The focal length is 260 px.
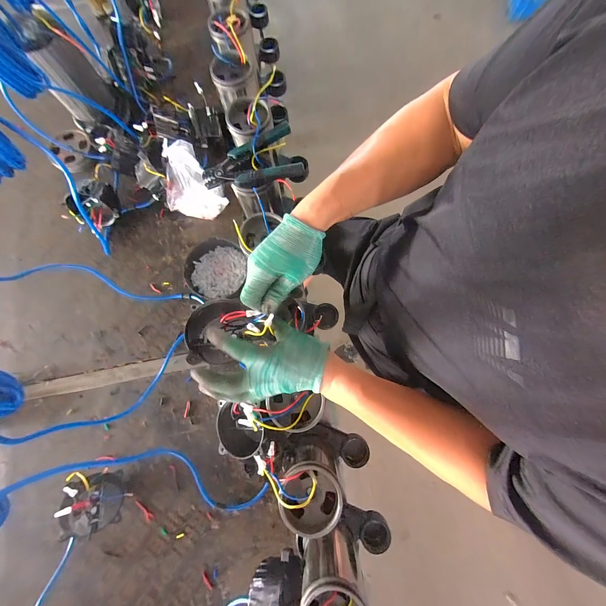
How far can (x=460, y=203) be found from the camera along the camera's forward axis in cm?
22.9

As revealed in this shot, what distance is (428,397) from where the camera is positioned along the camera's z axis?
0.35 m

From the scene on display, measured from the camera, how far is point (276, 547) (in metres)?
0.51

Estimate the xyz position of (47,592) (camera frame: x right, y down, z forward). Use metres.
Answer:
(-0.483, 0.546, 0.493)

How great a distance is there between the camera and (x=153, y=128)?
626 millimetres

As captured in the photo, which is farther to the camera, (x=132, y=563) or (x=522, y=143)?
(x=132, y=563)

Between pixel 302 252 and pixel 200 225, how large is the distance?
455 millimetres

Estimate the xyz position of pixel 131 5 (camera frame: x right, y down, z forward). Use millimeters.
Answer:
(-520, -900, 790)

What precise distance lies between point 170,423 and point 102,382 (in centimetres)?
18.2

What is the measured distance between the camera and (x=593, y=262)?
0.15 meters

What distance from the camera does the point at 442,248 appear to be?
262 millimetres

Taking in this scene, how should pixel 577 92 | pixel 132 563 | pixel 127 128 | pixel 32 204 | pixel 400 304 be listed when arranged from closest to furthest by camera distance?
pixel 577 92
pixel 400 304
pixel 132 563
pixel 127 128
pixel 32 204

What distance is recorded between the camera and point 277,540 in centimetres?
51.1

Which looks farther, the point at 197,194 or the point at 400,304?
the point at 197,194

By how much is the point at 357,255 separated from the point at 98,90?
0.74 metres

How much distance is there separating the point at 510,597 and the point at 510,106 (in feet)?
6.15

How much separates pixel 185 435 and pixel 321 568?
352 millimetres

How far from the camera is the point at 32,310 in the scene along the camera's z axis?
0.62 meters

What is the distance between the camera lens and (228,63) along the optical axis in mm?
537

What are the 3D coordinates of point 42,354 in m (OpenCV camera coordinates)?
(-0.598, 0.118, 0.599)

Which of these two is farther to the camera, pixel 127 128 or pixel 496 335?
pixel 127 128

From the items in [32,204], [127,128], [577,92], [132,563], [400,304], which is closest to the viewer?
[577,92]

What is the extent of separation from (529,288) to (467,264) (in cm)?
5.8
